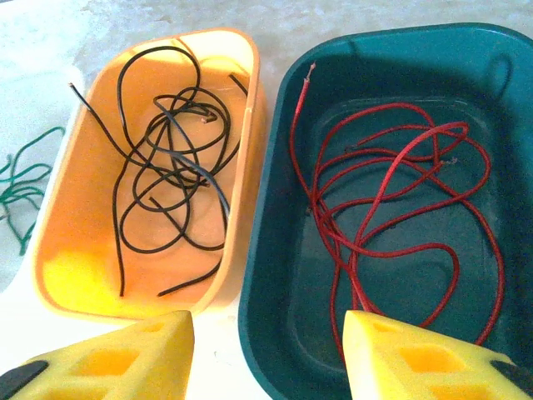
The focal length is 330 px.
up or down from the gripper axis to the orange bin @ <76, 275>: Down.
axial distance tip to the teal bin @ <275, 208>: 13 cm.
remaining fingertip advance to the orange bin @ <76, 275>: 15 cm.
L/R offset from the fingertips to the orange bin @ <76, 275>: Left: 16 cm.
